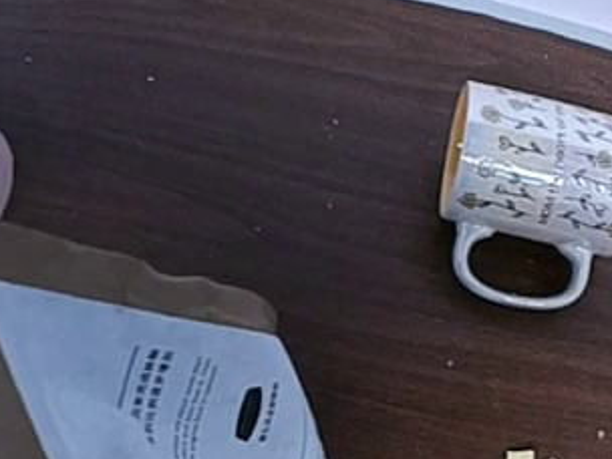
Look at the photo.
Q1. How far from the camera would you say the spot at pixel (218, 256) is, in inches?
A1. 17.1in

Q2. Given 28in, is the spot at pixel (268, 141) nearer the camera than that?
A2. yes

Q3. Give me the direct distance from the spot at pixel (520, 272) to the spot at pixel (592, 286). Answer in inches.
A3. 2.1in

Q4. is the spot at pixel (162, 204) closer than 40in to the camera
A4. yes

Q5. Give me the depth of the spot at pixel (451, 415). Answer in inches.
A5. 15.3in

